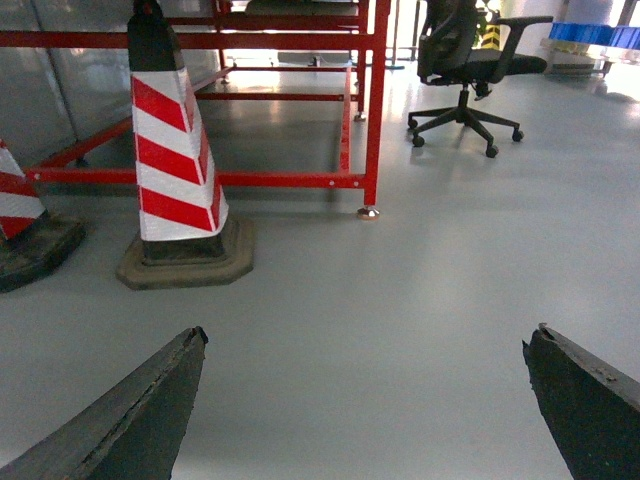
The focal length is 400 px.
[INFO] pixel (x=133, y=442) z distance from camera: 74 mm
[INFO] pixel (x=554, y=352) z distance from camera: 87 mm
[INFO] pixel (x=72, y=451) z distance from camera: 64 mm
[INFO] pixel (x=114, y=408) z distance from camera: 73 mm
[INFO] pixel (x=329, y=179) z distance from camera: 1353 mm
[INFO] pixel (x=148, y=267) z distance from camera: 1097 mm
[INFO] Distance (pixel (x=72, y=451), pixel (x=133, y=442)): 12 mm
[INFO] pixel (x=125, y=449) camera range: 72 mm
